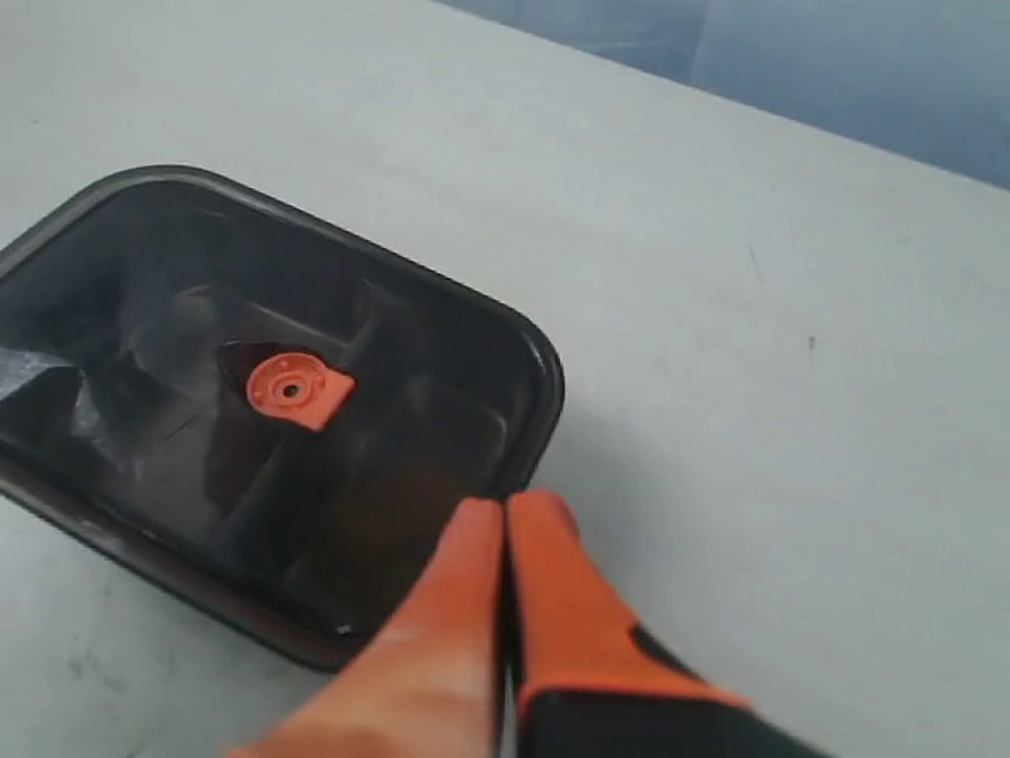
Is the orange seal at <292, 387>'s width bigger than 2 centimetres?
yes
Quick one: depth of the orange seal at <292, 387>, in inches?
Somewhere near 12.3 inches.
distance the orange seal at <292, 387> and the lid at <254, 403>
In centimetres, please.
Estimated: 1.6 centimetres.
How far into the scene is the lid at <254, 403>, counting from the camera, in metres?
Depth: 0.306 metres.
